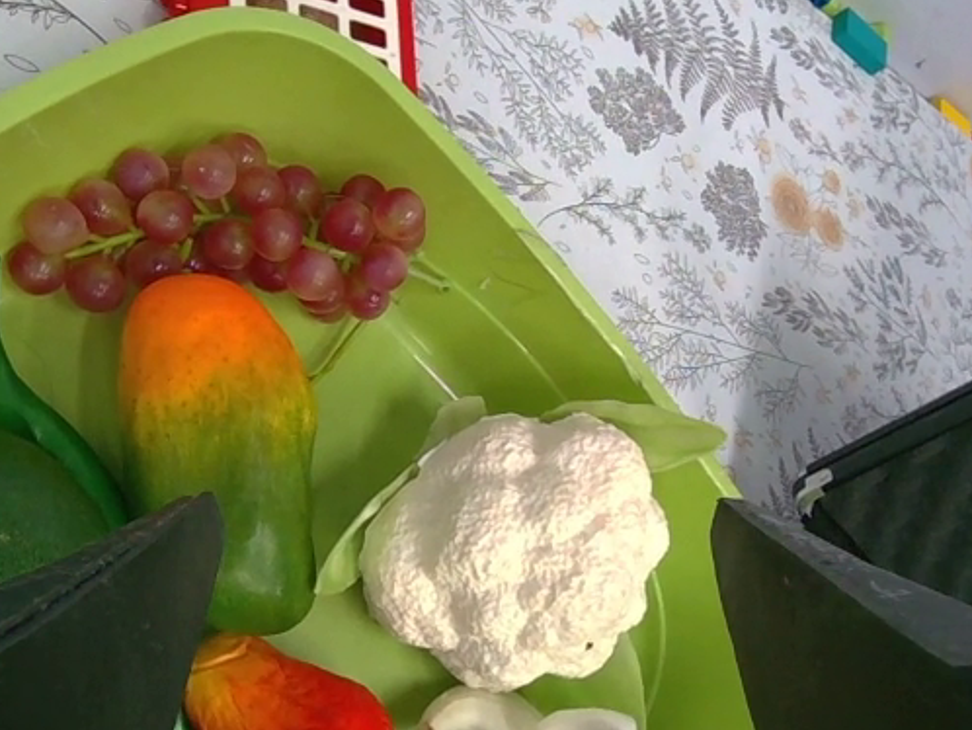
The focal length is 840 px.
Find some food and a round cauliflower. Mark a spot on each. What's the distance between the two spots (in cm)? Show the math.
Food: pixel (213, 383), depth ≈ 25.6 cm
Round cauliflower: pixel (514, 549), depth ≈ 28.2 cm
Gap across the image ≈ 10.8 cm
Depth gap = 28.2 − 25.6 = 2.6 cm
Distance = √(gap across the image² + depth gap²) = √(10.8² + 2.6²) = 11.1 cm
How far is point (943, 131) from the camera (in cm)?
67.7
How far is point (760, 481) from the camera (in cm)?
47.4
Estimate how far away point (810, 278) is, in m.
0.539
